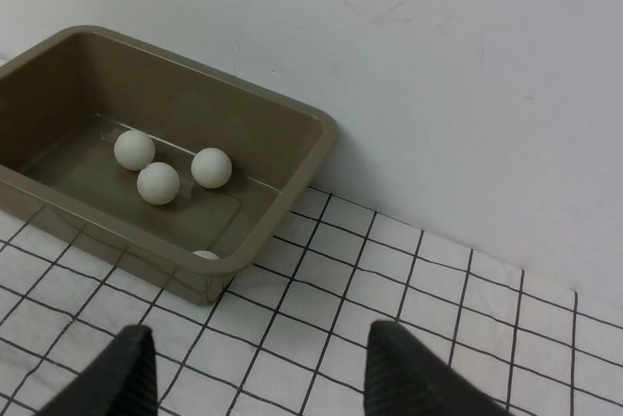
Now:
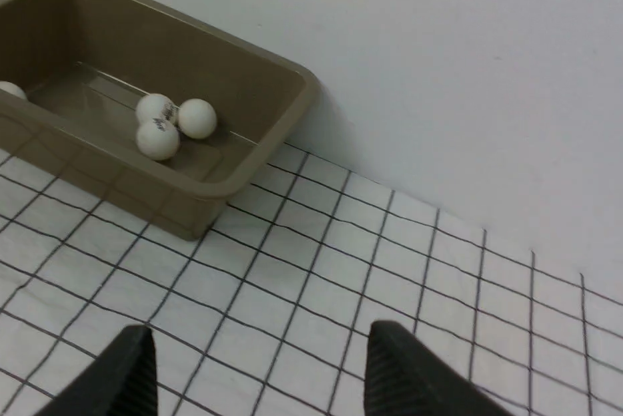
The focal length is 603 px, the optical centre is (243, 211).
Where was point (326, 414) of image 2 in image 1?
out of view
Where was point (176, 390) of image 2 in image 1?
out of view
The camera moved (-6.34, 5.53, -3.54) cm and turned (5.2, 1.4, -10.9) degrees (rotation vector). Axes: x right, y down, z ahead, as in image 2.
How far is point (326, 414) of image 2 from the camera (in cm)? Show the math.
Same point in image 1: out of view, so can't triangulate
Depth: about 44.8 cm
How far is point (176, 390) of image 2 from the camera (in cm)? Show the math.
Same point in image 1: out of view, so can't triangulate
Depth: about 42.9 cm
